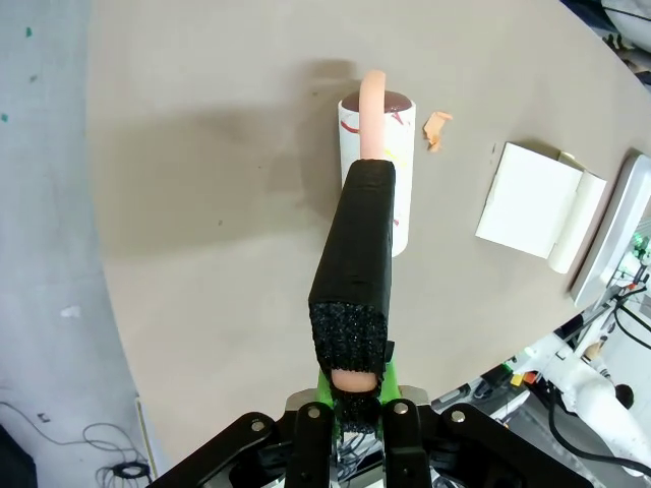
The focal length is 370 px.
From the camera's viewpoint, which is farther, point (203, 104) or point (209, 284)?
point (209, 284)

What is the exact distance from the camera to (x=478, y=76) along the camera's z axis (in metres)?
0.26

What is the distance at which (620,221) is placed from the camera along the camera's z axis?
2.187ft

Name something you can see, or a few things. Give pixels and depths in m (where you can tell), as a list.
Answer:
- white roll (403, 198)
- orange scrap (437, 128): 0.266 m

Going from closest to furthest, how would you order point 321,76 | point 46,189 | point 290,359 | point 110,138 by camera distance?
point 110,138, point 321,76, point 290,359, point 46,189

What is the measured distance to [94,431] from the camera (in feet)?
4.48

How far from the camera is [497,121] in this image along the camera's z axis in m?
0.30

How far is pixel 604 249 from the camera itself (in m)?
0.69

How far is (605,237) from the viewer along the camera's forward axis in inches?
22.28

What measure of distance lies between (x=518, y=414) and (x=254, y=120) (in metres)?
4.16

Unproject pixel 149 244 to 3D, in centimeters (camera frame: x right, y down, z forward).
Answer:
(-11.0, -0.3, 20.9)

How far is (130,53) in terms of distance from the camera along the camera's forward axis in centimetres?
14.9

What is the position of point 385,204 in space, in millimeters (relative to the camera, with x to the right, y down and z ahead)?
(20, -15, 126)

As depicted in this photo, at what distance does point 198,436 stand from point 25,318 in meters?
1.12

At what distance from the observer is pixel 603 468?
2.59 metres

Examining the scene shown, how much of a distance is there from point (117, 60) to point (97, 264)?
1.09m

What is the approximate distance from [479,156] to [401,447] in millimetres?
287

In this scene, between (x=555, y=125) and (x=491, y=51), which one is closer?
(x=491, y=51)
